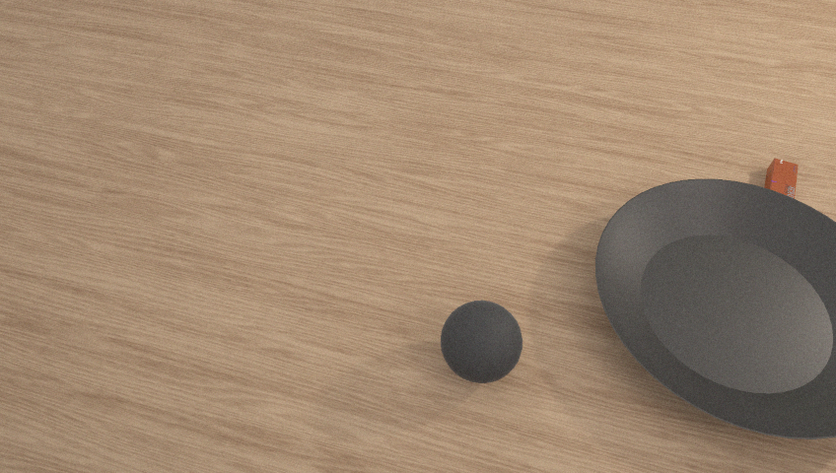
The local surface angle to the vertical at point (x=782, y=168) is 90°.
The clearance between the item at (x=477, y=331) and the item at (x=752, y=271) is 7.5 cm.
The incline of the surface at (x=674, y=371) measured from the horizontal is 32°.
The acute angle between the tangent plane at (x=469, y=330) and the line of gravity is 66°.
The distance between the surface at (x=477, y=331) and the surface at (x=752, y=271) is 29.2 cm.
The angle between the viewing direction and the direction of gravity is 38°.
